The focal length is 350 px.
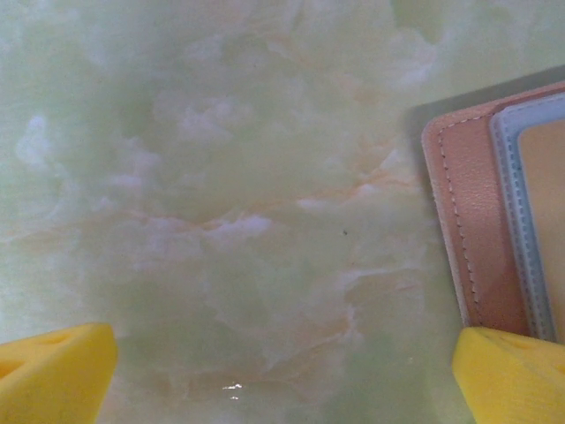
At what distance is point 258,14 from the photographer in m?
0.09

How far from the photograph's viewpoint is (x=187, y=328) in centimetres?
9.8

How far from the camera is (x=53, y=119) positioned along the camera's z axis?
98mm

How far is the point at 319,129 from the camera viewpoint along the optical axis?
9.2cm

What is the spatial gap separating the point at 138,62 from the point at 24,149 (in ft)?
0.14

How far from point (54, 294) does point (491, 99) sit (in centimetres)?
13.3

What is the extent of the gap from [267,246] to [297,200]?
15mm

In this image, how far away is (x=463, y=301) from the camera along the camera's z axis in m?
0.09

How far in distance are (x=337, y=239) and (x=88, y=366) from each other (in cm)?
6.9

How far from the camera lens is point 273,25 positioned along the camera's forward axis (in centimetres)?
9.1

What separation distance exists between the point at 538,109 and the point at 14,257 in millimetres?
150

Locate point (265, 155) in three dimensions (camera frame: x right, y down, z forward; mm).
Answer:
(-5, -15, 94)

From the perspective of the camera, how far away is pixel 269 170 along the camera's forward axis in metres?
0.09

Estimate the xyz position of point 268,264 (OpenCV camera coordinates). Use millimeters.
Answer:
(-4, 14, 95)

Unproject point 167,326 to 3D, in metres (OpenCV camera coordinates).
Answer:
(-0.033, 0.033, 0.099)

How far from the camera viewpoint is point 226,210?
9.5cm

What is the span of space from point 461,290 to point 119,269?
95 mm

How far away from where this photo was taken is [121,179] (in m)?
0.10
